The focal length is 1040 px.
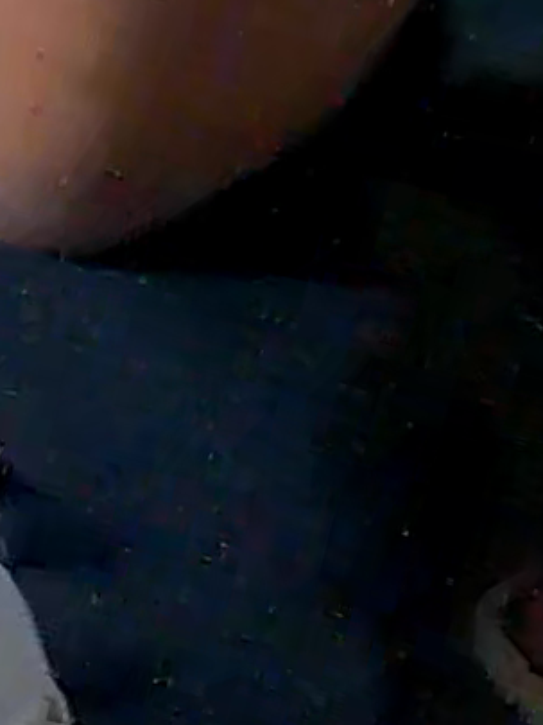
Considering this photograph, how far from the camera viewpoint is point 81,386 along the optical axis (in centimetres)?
56.6

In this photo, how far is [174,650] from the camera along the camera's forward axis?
551 mm

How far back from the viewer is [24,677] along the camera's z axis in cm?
67.2

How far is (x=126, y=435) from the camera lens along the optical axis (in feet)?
1.864

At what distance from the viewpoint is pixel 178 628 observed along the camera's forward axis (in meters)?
0.555

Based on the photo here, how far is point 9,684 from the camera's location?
0.672m
